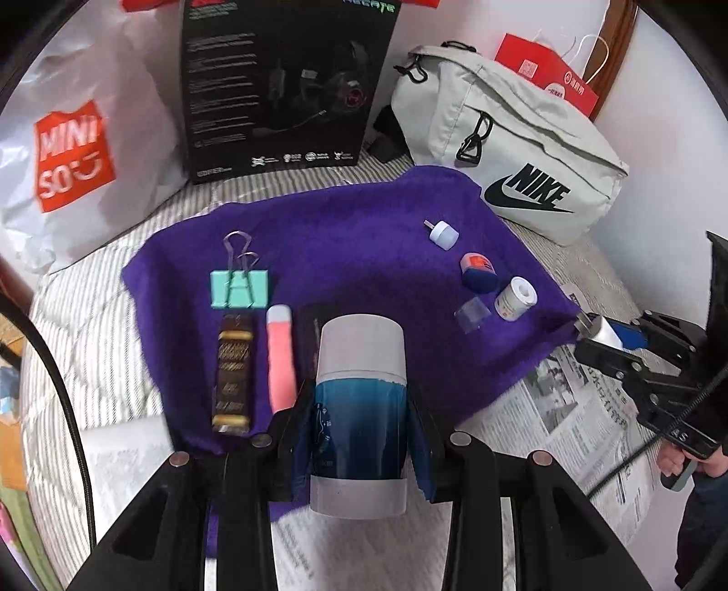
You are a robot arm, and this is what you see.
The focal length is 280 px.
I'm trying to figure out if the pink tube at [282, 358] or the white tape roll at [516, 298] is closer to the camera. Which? pink tube
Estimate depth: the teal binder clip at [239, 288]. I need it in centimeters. 18.4
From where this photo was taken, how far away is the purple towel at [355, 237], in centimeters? 24.7
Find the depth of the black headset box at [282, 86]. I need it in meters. 0.201
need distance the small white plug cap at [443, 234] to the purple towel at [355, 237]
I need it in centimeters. 8.4
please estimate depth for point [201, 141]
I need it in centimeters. 21.6
